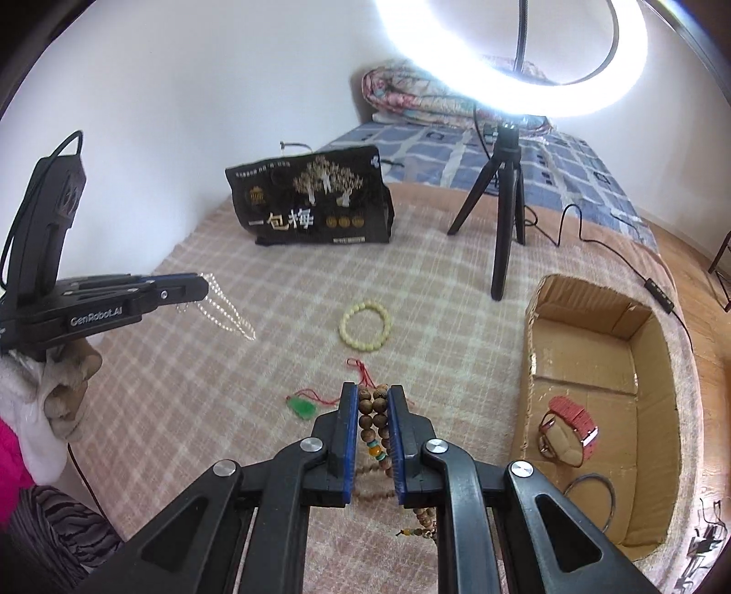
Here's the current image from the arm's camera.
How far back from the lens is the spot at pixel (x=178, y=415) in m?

0.257

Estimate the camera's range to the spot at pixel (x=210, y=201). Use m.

0.532

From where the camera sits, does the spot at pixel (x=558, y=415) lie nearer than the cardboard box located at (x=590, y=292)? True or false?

True.

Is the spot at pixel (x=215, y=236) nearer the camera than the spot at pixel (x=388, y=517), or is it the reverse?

spot at pixel (x=388, y=517)

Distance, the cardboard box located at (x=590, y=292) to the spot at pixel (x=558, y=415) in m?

0.148

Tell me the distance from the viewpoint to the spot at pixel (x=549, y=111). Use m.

0.168

